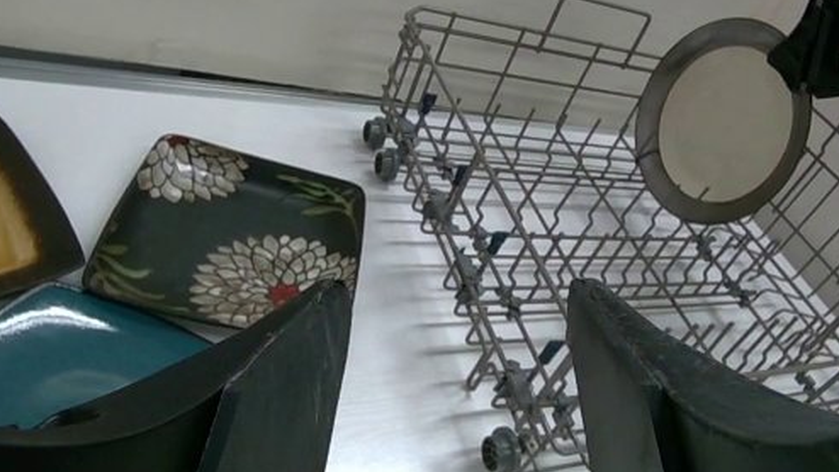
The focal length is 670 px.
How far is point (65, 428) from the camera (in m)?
0.07
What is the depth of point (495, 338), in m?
0.50
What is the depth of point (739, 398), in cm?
8.0
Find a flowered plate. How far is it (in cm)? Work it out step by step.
Position in the image: (218, 233)
Opposite edges: (115, 208), (356, 276)
Span in pixels = √((356 − 115)² + (276 − 208)²) = 250 px
Real span ≈ 19.2 cm
Depth = focal length × real span ÷ span in pixels = 670 × 19.2 ÷ 250 = 51.5 cm
